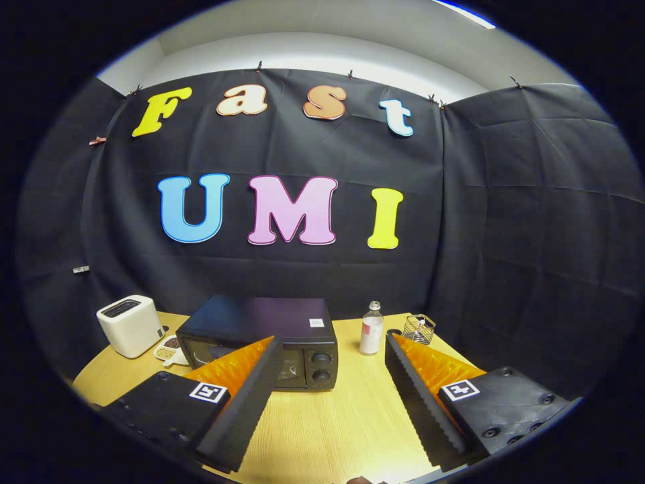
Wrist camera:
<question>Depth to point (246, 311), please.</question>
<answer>Approximately 499 millimetres.</answer>
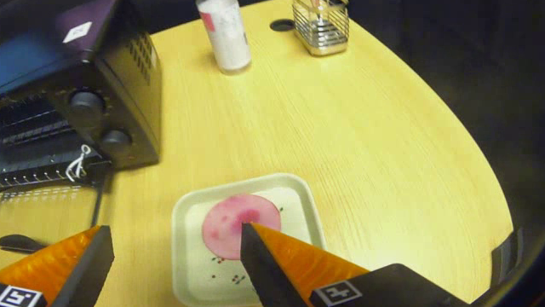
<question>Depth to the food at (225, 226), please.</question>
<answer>Approximately 291 millimetres.</answer>
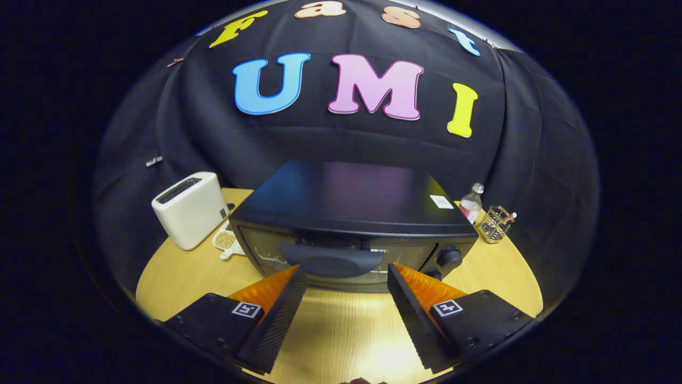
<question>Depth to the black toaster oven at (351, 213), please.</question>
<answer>Approximately 207 millimetres.</answer>
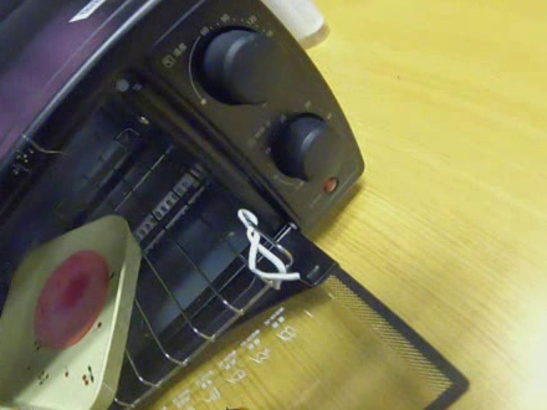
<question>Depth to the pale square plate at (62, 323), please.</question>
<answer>Approximately 219 millimetres.</answer>
